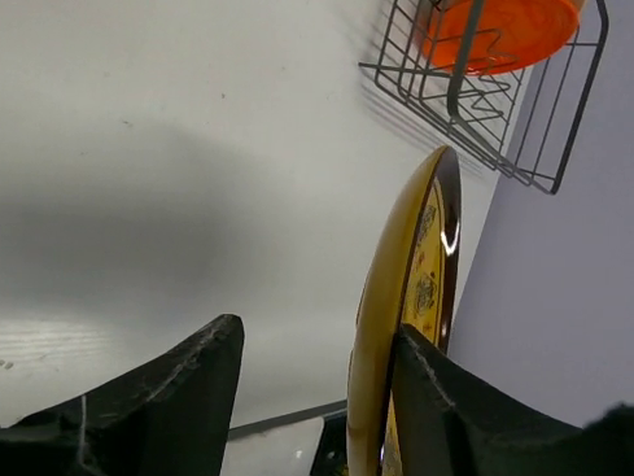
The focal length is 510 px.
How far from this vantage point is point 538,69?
86.1 centimetres

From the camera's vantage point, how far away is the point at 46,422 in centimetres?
7.1

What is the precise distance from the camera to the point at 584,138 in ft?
2.70

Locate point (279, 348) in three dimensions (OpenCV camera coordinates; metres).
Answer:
(-0.037, 0.109, 0.500)

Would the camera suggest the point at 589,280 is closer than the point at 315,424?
No

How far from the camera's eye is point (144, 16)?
31.2 cm

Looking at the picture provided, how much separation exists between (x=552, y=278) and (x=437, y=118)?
0.38 metres

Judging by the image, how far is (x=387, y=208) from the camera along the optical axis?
590mm

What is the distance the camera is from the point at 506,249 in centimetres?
87.6

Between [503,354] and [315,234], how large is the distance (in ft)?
1.72

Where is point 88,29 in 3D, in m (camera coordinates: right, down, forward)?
(-0.125, -0.114, 0.289)

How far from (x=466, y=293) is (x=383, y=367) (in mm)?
822

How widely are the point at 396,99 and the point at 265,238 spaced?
194 mm

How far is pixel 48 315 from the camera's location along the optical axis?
0.31 metres

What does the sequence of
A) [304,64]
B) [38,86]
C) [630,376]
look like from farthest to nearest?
[630,376] > [304,64] > [38,86]

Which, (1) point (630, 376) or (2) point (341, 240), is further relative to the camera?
(1) point (630, 376)

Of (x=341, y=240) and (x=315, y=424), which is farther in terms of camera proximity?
(x=315, y=424)

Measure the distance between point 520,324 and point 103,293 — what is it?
71.5 cm

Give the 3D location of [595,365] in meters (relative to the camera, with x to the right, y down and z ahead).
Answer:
(0.440, 0.200, 0.773)

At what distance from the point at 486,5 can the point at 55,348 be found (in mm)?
457

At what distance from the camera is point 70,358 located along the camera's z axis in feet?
1.07

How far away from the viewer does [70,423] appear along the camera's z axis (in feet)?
0.23

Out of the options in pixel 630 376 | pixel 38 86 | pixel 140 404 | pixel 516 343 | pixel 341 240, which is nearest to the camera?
pixel 140 404
